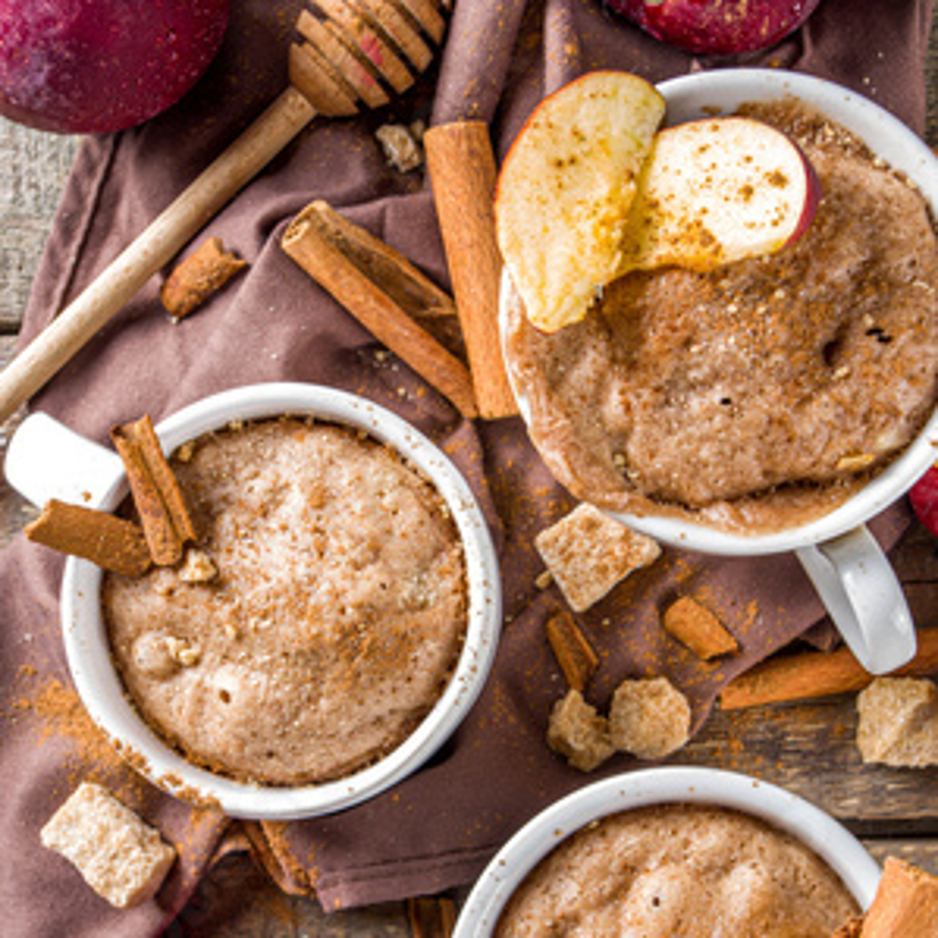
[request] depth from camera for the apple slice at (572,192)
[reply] Roughly 34.6cm
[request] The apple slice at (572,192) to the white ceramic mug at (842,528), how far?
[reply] Roughly 8.3cm
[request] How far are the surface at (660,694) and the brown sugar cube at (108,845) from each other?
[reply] Roughly 12.1cm
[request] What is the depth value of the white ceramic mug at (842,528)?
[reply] Roughly 35.8cm
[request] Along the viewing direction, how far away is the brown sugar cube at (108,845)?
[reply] Roughly 39.2cm
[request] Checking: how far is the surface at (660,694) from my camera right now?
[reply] Roughly 39.1cm
